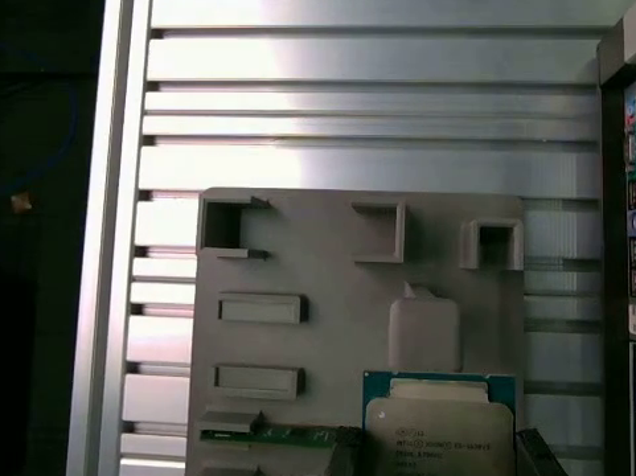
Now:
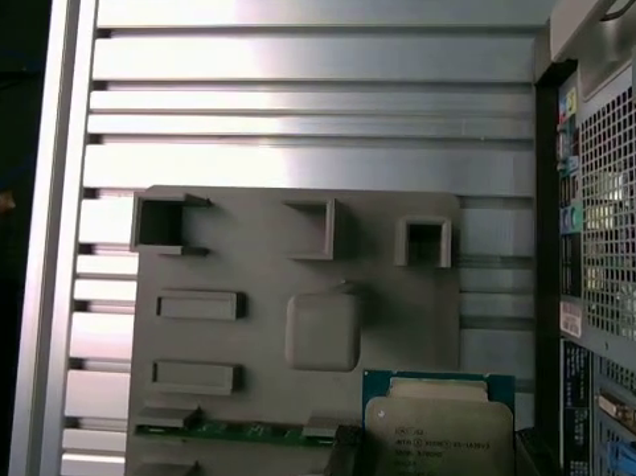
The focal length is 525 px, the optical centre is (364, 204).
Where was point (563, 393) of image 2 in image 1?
[633, 397]
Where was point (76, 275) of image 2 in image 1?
[132, 278]
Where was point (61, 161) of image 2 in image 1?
[116, 163]
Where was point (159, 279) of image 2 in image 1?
[218, 282]
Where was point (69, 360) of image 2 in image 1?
[126, 364]
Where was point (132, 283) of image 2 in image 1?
[190, 286]
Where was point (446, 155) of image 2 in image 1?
[508, 157]
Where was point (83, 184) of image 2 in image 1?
[138, 186]
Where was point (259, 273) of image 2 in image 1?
[321, 275]
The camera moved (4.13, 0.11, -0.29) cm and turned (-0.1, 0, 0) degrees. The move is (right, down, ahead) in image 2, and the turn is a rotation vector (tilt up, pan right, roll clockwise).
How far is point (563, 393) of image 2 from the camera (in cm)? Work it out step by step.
Match in image 1: (633, 397)
Lens distortion: small
Corrected for the turn = (633, 397) rotated by (0.1, 0, 0) degrees = (633, 396)
Disparity in x = 633 - 563 = 70 px
Pixels from centre = 633 - 364 = 269 px
Depth = (focal length · move right - pixels from centre · move ahead) / disparity = (525 · 4.13 - 269 · (-0.29)) / 70 = (2168.25 - (-78.01)) / 70 = 2246.26 / 70 = 32.1 cm
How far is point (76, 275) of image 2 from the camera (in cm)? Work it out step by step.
Match in image 1: (132, 278)
Lens distortion: small
Corrected for the turn = (132, 278) rotated by (0.1, 0, 0) degrees = (132, 277)
Disparity in x = 132 - 76 = 56 px
Pixels from centre = 132 - 364 = -232 px
Depth = (focal length · move right - pixels from centre · move ahead) / disparity = (525 · 4.13 - (-232) · (-0.29)) / 56 = (2168.25 - 67.28) / 56 = 2100.97 / 56 = 37.5 cm
